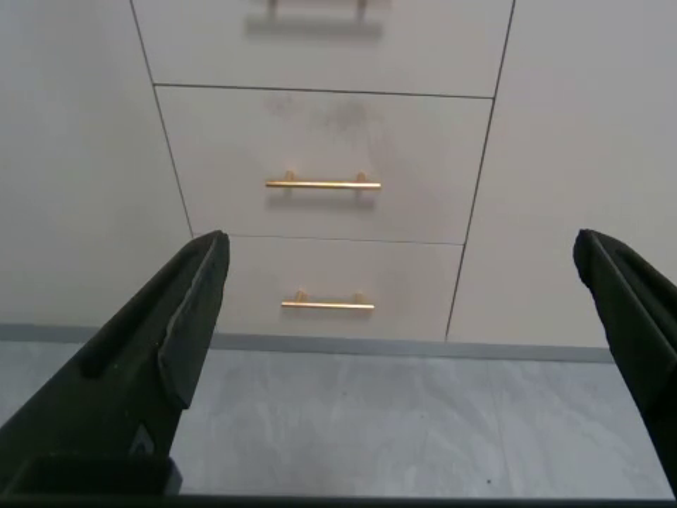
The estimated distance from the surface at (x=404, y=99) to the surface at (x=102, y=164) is 41.7cm.
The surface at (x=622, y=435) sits 79.7cm from the camera.
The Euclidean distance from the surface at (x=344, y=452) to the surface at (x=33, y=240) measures 61.9cm.
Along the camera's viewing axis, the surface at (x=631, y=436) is 79.5cm out.
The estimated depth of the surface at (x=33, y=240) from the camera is 75.9cm.
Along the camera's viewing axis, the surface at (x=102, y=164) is 64.9cm out.
